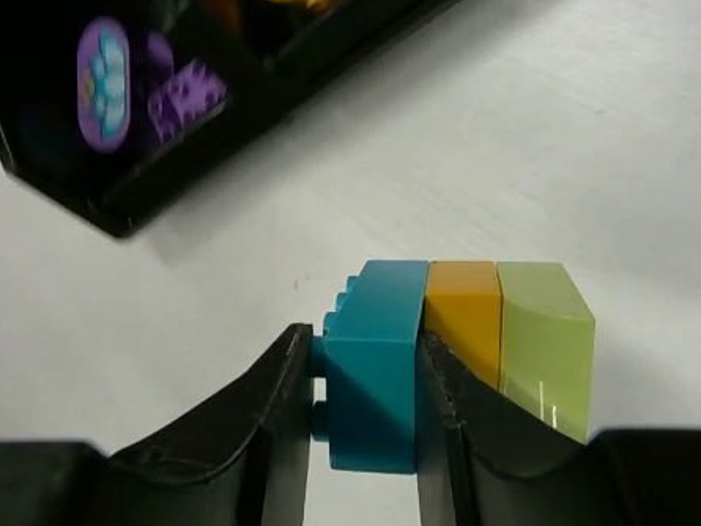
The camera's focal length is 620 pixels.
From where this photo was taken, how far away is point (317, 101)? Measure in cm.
I'd estimate 29.7 cm.

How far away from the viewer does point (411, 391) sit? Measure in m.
Roughly 0.129 m from the viewpoint.

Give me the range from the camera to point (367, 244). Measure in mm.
Its depth is about 287 mm.

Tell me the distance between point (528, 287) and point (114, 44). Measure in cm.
Just about 24.9 cm.

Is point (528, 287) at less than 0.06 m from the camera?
No

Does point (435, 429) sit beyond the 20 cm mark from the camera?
No

